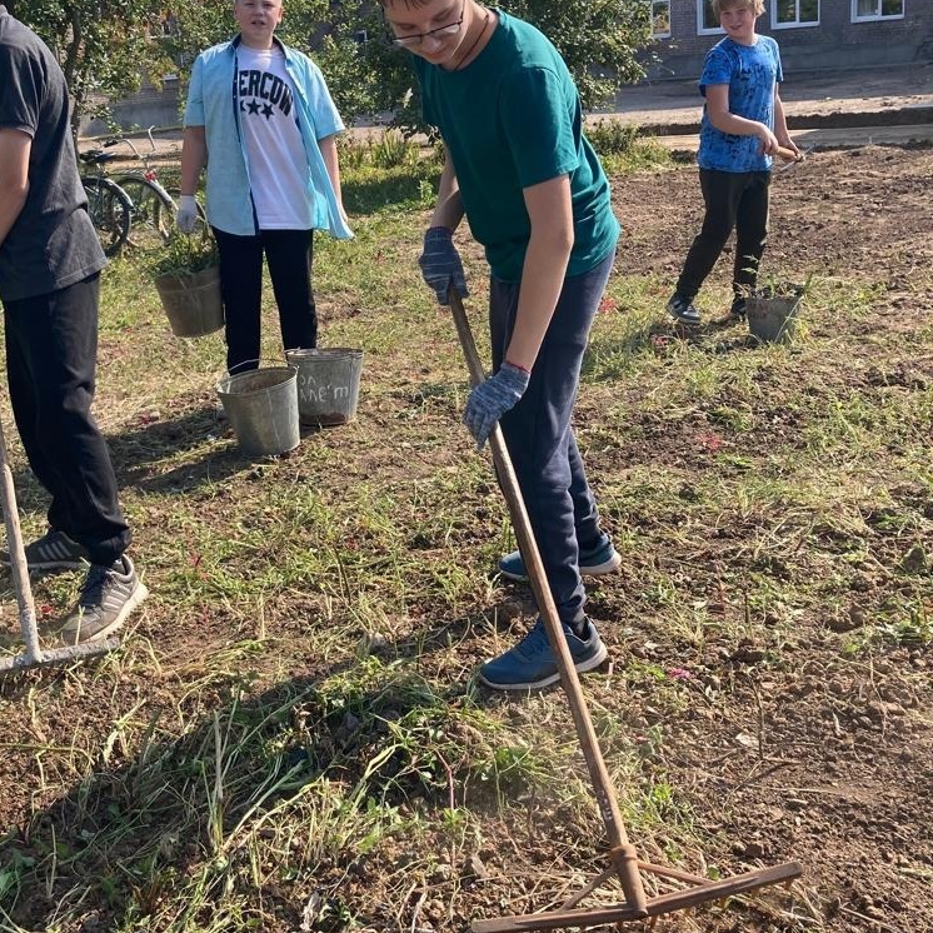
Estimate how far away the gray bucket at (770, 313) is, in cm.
532.0
